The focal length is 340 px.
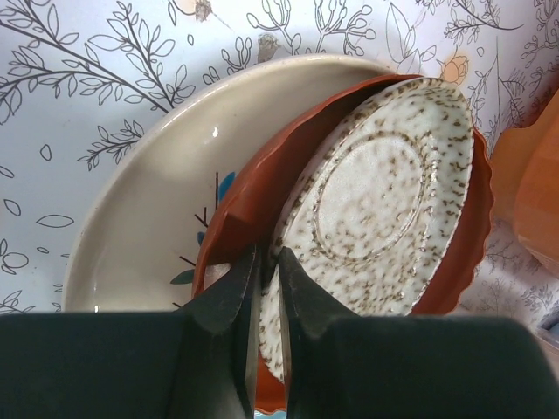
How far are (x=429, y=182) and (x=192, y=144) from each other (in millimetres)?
119

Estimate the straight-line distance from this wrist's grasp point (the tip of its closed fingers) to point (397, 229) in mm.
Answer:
71

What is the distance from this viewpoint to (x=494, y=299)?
338mm

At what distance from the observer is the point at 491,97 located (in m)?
0.20

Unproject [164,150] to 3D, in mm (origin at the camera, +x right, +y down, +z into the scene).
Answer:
(-36, -21, 114)

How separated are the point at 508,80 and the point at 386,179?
122mm

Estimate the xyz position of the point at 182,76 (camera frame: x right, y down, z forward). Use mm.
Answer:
(-31, -47, 118)

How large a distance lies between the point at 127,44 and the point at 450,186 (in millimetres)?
155

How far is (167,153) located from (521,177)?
212 mm

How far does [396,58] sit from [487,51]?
0.07 m

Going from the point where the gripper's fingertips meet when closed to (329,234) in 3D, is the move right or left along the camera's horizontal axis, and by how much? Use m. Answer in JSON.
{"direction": "right", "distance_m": 0.027}

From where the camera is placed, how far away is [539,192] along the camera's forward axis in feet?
0.66

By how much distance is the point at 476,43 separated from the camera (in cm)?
18.0

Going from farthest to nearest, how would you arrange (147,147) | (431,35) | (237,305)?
1. (431,35)
2. (147,147)
3. (237,305)

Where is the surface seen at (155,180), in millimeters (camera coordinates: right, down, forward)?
(-40, -11, 118)

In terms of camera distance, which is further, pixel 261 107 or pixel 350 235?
pixel 350 235

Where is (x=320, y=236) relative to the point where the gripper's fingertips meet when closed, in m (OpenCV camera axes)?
(0.023, -0.008, 0.003)

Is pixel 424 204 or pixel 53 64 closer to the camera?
pixel 53 64

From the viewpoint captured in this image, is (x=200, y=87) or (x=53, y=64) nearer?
(x=53, y=64)

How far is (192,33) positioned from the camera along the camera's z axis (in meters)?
0.12

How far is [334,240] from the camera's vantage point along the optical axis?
158 millimetres

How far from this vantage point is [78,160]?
11.3 cm

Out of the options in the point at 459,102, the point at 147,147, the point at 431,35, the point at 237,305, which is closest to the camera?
the point at 237,305

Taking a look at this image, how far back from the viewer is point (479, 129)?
211 millimetres

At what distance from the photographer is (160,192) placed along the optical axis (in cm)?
12.1

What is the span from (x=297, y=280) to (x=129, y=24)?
9.4 cm

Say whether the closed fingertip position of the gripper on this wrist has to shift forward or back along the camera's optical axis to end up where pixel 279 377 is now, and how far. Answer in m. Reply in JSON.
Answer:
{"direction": "forward", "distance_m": 0.024}
